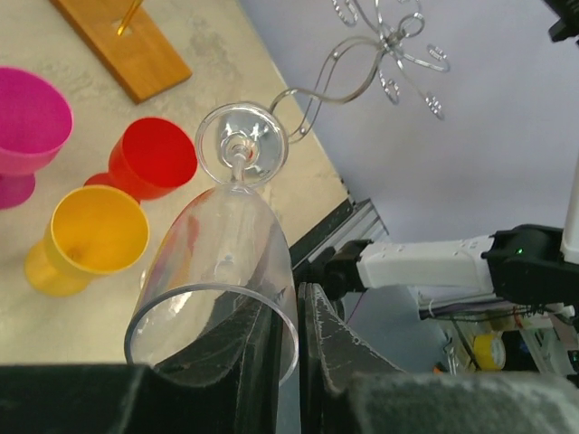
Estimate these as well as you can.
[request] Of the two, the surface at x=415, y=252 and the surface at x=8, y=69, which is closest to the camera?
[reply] the surface at x=8, y=69
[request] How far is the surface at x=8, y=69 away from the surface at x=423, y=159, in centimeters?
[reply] 68.9 cm
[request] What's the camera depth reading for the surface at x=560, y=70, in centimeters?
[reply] 58.9 cm
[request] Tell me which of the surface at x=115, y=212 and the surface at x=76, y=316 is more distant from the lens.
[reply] the surface at x=76, y=316
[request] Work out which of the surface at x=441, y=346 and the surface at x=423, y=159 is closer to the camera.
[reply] the surface at x=423, y=159
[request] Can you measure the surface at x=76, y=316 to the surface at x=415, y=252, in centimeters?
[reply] 43.9 cm
